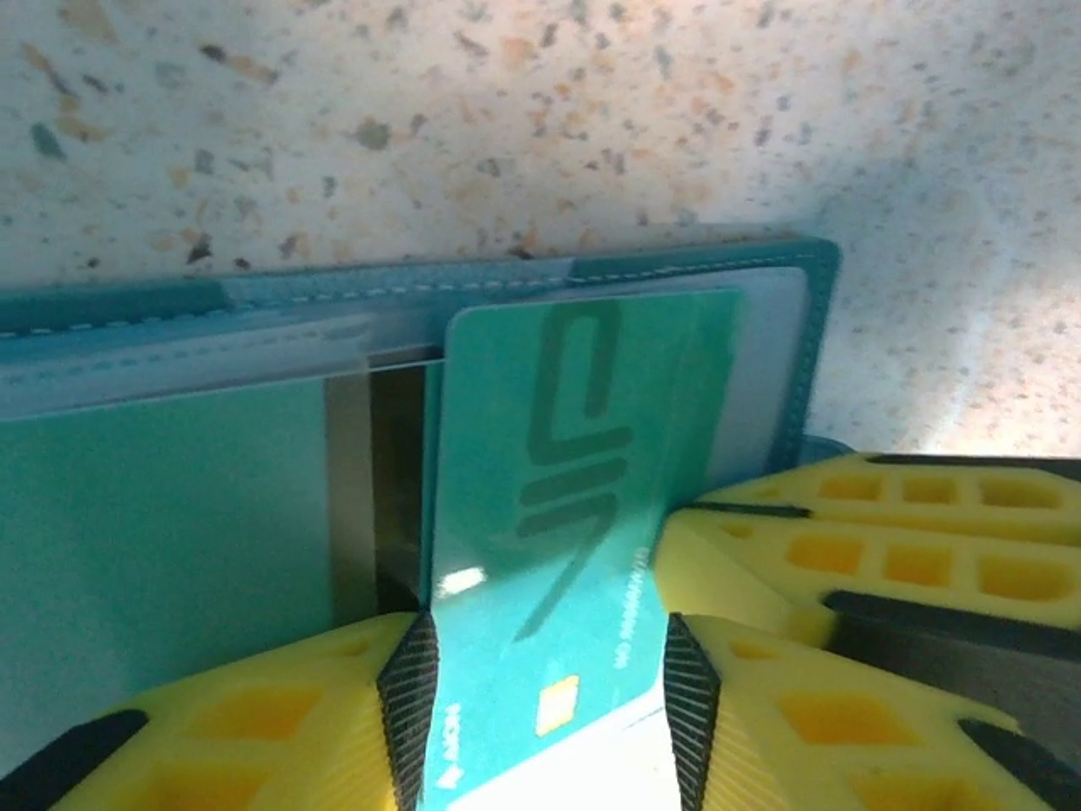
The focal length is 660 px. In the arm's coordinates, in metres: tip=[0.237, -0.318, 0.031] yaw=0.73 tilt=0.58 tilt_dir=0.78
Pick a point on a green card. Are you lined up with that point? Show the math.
Green card: at (575, 473)
Spot straight below the gripper: (507, 596)
Offset right in the image ≈ 0.012 m
Offset up in the image ≈ 0.018 m
Image right, in the arm's axes = (cos(yaw), sin(yaw)) = (cos(0.73), sin(0.73)) = (0.745, 0.667)
Image up, in the arm's axes = (-sin(yaw), cos(yaw)) = (-0.667, 0.745)
Move = offset right × image right + offset up × image up = 0.012 × (0.745, 0.667) + 0.018 × (-0.667, 0.745) = (-0.003, 0.021) m
Goal = tip + move = (0.237, -0.318) + (-0.003, 0.021) = (0.234, -0.297) m
Length of the move = √((-0.003)² + 0.021²) = 0.021 m
Lined up (within 0.02 m)? 0.021 ≥ 0.02, so no
